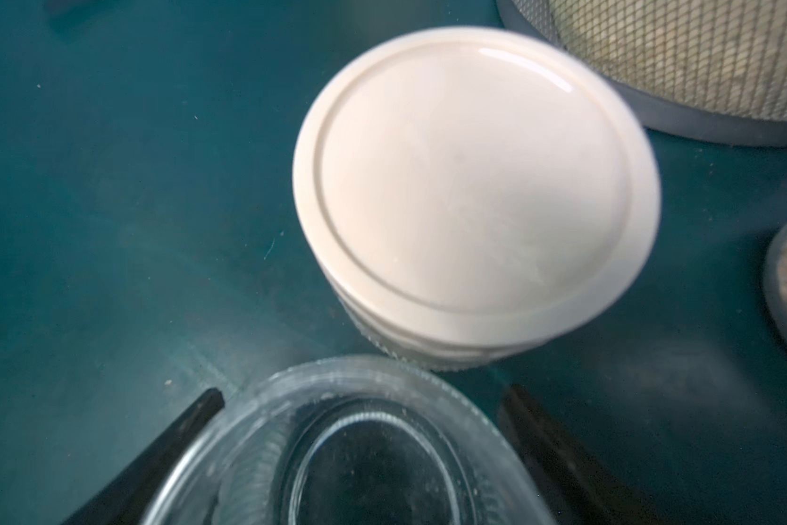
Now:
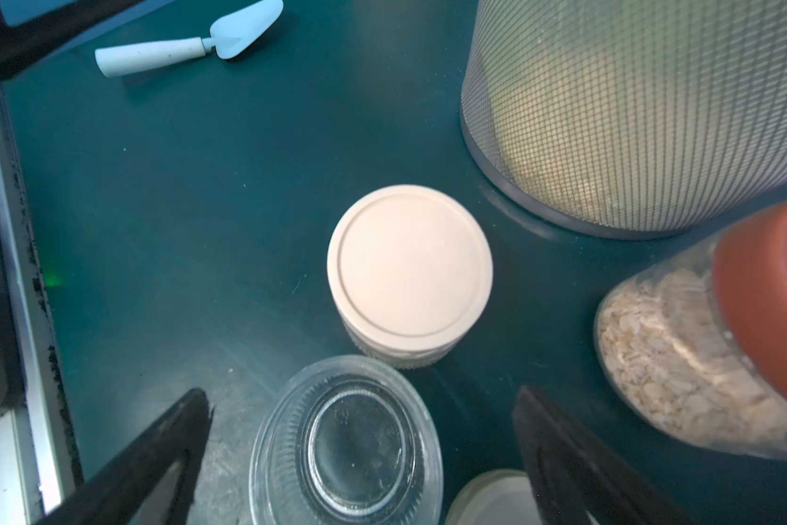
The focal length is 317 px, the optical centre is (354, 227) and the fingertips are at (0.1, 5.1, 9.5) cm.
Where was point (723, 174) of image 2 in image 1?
out of view
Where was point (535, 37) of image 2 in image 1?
out of view
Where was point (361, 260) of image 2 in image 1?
[361, 175]
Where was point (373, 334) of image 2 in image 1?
[396, 314]
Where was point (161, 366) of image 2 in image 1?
[64, 380]
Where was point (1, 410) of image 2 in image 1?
out of view
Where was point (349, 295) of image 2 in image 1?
[344, 242]
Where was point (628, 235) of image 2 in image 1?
out of view
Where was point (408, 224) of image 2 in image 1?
[447, 99]
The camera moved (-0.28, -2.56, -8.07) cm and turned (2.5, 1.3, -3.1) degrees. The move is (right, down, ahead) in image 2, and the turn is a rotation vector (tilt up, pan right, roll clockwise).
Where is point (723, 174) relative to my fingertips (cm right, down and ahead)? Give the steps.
Match in image 1: out of view, so can't triangulate
Depth by eye ≈ 16.5 cm
Right of the camera ≈ 19.2 cm
Down from the camera ≈ -2.5 cm
Offset = (right, down, depth) - fingertips = (19.2, -2.5, 16.5) - (0.1, 5.1, 9.5) = (19.1, -7.6, 7.0) cm
Is that point where the fingertips would close? no
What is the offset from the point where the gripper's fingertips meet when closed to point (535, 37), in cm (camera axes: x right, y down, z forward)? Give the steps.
Match in image 1: out of view, so can't triangulate
Depth by eye ≈ 17.9 cm
Right of the camera ≈ 10.2 cm
Down from the camera ≈ -10.0 cm
Offset = (right, down, depth) - fingertips = (10.2, -10.0, 17.9) - (0.1, 5.1, 9.5) = (10.1, -15.1, 8.4) cm
Is that point where the fingertips would close? no
